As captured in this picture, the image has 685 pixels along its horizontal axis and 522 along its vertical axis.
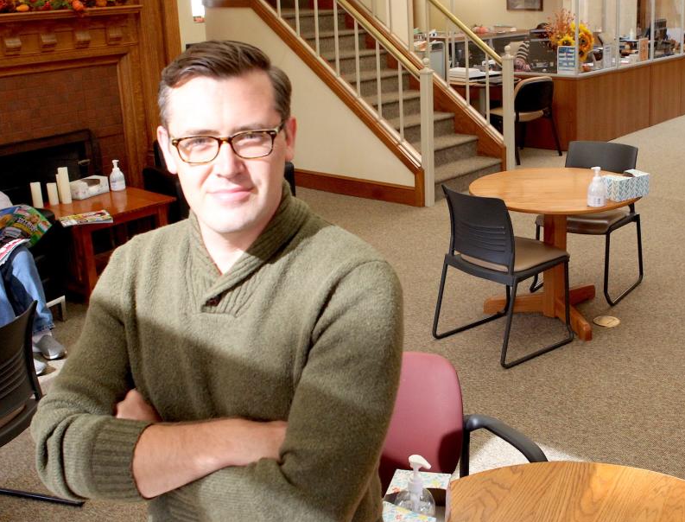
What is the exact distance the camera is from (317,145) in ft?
26.3

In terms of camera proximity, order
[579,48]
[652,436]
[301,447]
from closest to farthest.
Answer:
[301,447] < [652,436] < [579,48]

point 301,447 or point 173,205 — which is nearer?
point 301,447

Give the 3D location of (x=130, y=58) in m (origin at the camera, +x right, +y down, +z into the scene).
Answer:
(-1.56, -1.49, 6.37)

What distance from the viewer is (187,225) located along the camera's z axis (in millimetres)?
1383

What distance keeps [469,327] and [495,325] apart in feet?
0.51

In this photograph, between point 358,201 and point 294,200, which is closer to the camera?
point 294,200

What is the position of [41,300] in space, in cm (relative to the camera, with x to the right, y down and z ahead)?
(-167, 22, 483)

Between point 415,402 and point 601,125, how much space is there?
26.2 ft

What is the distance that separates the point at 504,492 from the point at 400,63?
5999 mm

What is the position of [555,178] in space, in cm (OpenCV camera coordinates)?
(126, -49, 508)

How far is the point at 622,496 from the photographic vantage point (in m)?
1.86

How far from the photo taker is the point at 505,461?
141 inches

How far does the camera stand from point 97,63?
619 cm

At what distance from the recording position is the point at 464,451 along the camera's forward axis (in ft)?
8.19

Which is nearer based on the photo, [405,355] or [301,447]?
[301,447]

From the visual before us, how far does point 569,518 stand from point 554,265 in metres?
2.86

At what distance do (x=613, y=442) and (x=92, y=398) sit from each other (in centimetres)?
283

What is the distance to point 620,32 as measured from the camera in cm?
1005

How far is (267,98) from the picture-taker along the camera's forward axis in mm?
1252

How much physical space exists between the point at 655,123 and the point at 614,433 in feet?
25.8

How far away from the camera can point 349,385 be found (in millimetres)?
1164

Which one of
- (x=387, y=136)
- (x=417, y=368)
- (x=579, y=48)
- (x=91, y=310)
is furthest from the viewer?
(x=579, y=48)
